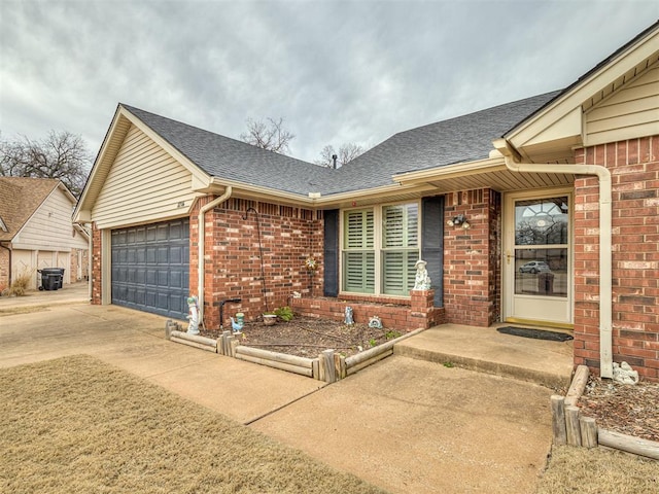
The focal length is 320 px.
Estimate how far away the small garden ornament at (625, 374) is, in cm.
308.2
